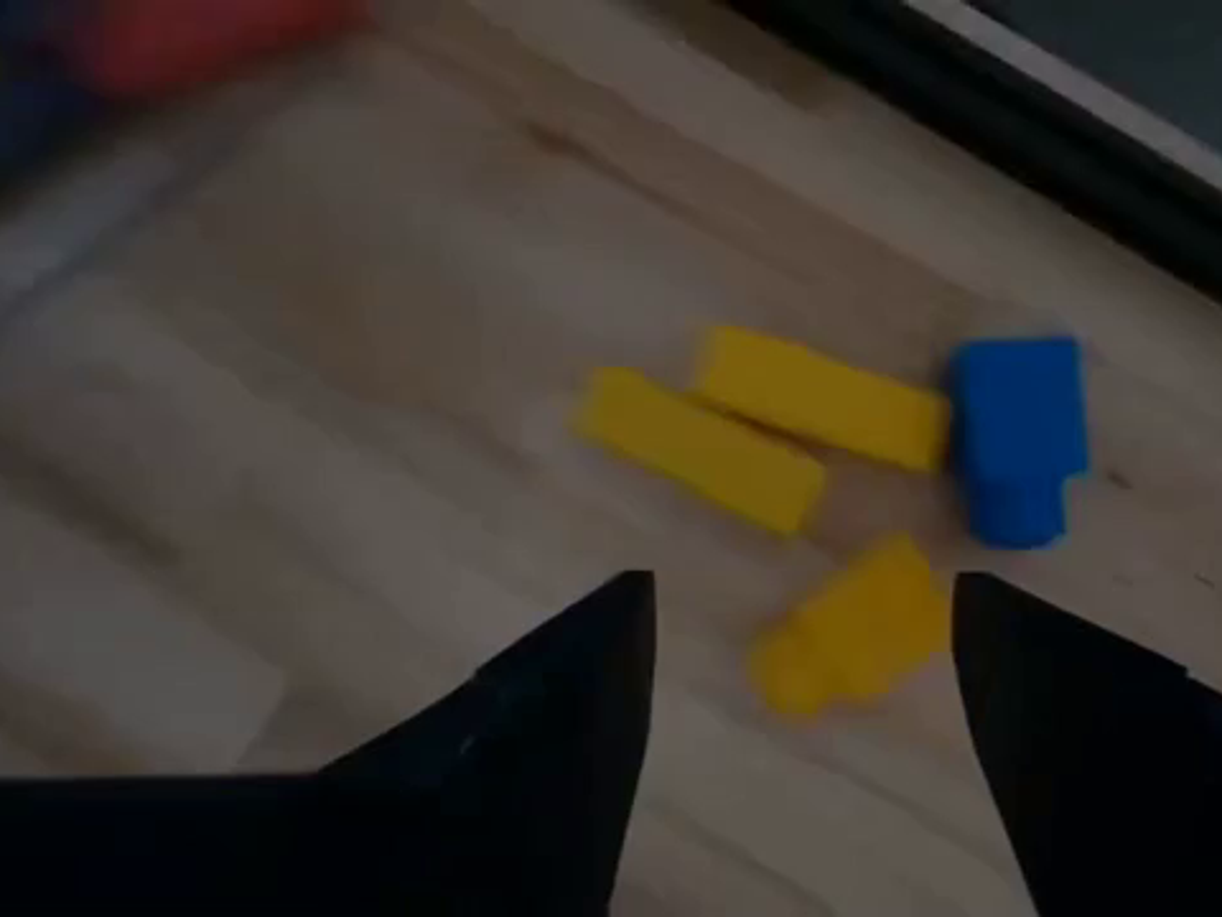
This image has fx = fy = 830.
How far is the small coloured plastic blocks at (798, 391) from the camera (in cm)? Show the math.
Physical size: about 7.5 cm
Edges: (700, 359), (944, 440)
Size in pixels = sqrt((944 - 700)^2 + (440 - 359)^2) = 257 px
Depth = focal length * physical size / size in pixels = 830 * 7.5 / 257 = 24.2 cm
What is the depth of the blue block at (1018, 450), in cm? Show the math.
Physical size: about 5.9 cm
Edges: (1013, 337), (1023, 548)
Size in pixels = sqrt((1023 - 1013)^2 + (548 - 337)^2) = 211 px
Depth = focal length * physical size / size in pixels = 830 * 5.9 / 211 = 23.2 cm
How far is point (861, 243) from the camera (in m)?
0.260
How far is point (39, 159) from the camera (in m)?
0.263
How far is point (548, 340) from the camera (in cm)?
26.1
